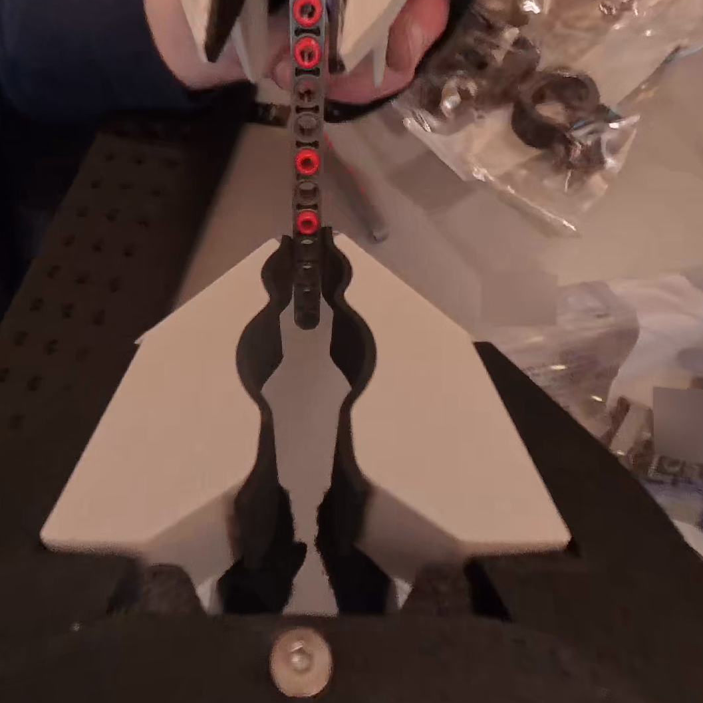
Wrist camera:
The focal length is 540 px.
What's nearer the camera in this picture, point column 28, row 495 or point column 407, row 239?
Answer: point column 28, row 495
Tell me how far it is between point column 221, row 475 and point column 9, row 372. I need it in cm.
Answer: 27.6
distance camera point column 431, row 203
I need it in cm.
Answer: 30.9
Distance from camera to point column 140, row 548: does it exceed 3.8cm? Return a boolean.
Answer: true
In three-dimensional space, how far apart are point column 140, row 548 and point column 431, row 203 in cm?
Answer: 27.8
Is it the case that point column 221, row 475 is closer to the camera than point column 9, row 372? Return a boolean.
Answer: true
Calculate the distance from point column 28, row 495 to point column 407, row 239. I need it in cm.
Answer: 26.1
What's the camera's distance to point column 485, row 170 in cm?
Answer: 27.6
